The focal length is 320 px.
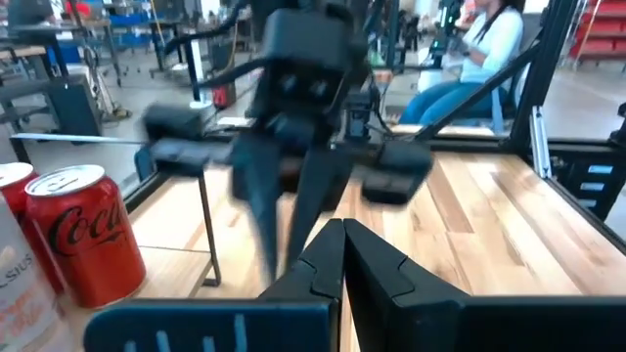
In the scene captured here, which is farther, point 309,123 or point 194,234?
point 194,234

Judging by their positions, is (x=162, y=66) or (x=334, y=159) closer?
(x=334, y=159)

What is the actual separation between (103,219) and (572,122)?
3.587 meters

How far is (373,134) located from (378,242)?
0.703m

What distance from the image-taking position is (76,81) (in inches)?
119.35

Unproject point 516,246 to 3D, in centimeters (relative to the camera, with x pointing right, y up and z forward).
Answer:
(27.9, -9.4, 43.5)

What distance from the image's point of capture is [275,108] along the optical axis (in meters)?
0.197

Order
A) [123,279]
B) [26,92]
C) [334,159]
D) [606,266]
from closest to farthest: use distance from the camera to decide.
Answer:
[334,159] → [123,279] → [606,266] → [26,92]

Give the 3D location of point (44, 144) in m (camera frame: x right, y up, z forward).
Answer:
(-2.684, 0.345, 3.110)

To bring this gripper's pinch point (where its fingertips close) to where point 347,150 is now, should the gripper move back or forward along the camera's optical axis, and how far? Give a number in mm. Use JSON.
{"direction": "forward", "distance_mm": 95}

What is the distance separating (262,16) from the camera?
7.98 inches

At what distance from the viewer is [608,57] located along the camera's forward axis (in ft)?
14.721

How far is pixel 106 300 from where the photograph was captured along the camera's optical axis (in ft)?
0.943

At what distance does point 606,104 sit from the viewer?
3289 mm

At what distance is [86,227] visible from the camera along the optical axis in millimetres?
254

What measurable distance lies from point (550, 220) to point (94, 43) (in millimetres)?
5290

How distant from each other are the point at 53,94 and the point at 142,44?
2.245 metres

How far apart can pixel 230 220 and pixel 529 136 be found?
25.24 inches

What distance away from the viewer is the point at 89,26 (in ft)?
12.971

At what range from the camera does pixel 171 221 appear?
0.498 m

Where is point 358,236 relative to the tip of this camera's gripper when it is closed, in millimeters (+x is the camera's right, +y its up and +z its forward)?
(2, 3, -20)

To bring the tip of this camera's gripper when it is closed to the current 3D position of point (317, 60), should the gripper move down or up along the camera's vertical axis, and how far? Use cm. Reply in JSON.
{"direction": "up", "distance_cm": 8.2}

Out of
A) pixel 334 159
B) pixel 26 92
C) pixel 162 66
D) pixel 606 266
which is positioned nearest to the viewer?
pixel 334 159

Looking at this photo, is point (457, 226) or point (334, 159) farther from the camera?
point (457, 226)

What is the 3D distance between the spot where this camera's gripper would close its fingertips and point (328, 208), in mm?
101

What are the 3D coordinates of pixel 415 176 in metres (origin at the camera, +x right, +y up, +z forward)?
(0.067, 0.002, 0.213)

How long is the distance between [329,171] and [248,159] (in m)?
0.047
